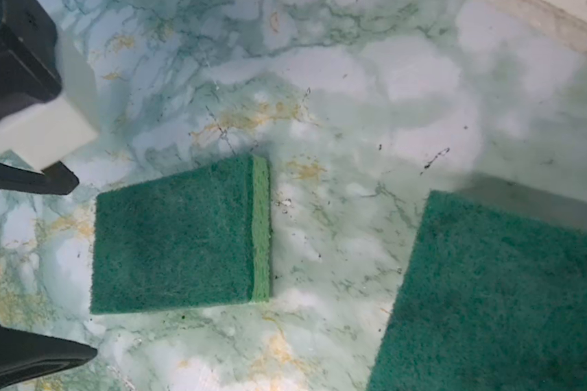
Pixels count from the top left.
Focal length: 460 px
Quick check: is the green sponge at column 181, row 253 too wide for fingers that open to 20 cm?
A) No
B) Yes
A)
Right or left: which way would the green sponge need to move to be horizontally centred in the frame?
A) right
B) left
A)
